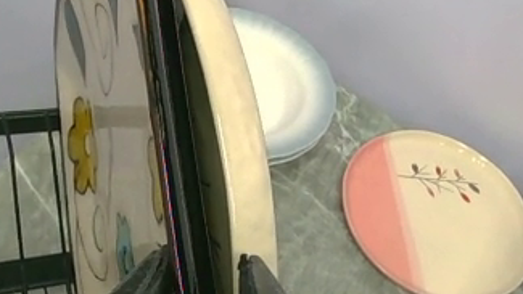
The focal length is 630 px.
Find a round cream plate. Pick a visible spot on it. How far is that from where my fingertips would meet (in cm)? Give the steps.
Where the fingertips would meet: pixel (205, 267), depth: about 14.9 cm
Round cream plate: pixel (438, 219), depth: about 65.5 cm
Forward = object depth - fingertip depth = 65.5 - 14.9 = 50.6 cm
Right of the fingertips: about 22.2 cm
Down from the fingertips: about 1.1 cm
Distance = sqrt(forward^2 + right^2 + down^2) = sqrt(50.6^2 + 22.2^2 + 1.1^2) = 55.3 cm
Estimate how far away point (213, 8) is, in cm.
17.5
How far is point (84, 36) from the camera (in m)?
0.232
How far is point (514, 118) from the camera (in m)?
0.680
